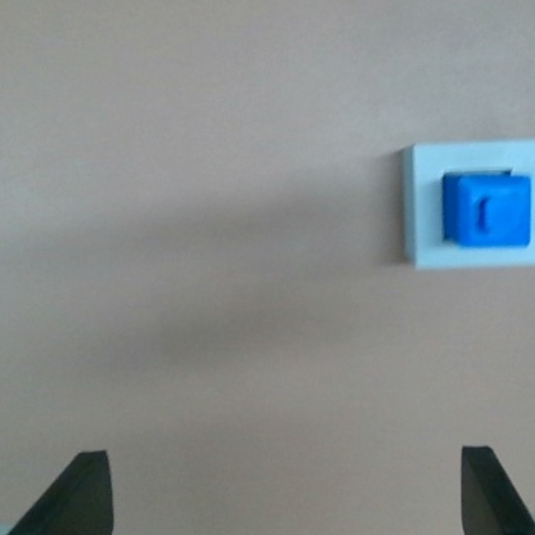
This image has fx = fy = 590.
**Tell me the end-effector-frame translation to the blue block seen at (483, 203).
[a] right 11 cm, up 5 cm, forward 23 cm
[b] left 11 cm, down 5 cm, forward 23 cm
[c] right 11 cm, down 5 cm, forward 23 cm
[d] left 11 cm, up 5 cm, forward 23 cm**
[a]

